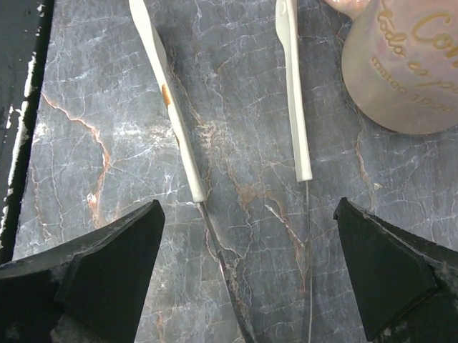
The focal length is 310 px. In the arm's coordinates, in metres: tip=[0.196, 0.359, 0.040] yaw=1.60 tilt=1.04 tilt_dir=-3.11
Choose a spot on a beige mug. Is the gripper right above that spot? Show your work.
Beige mug: at (451, 64)
Where the gripper would land: (249, 209)
Gap right in the picture ≈ 0.071 m
Gap up in the picture ≈ 0.048 m
Picture right, in the arm's axes = (cos(yaw), sin(yaw)) = (cos(1.60), sin(1.60)) = (-0.029, 1.000)
Picture up, in the arm's axes = (-sin(yaw), cos(yaw)) = (-1.000, -0.029)
Move = gap right * picture right + gap up * picture up = 0.071 * (-0.029, 1.000) + 0.048 * (-1.000, -0.029) = (-0.050, 0.070) m
New position = tip + move = (0.196, 0.359) + (-0.050, 0.070) = (0.146, 0.429) m
Distance to move = sqrt((-0.050)^2 + 0.070^2) = 0.086 m
Lined up (within 0.02 m)? 0.086 >= 0.02, so no
